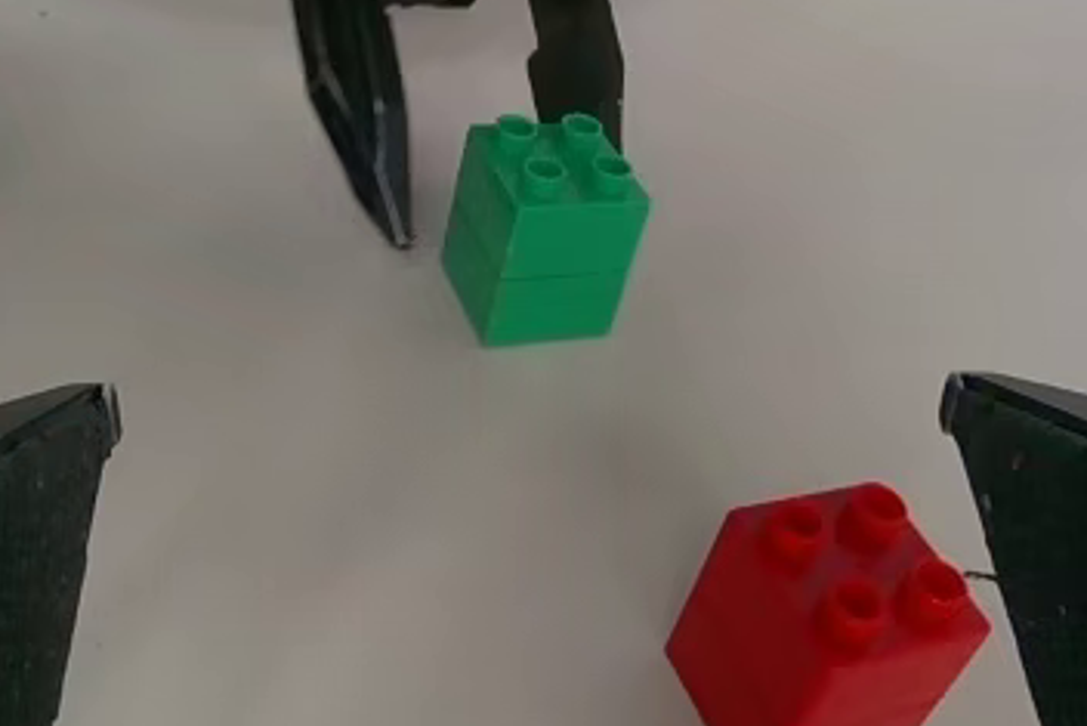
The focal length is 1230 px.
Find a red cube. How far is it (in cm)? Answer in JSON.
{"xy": [826, 631], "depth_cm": 17.1}
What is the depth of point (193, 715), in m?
0.185
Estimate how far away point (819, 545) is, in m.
0.182
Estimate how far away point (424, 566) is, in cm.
21.4
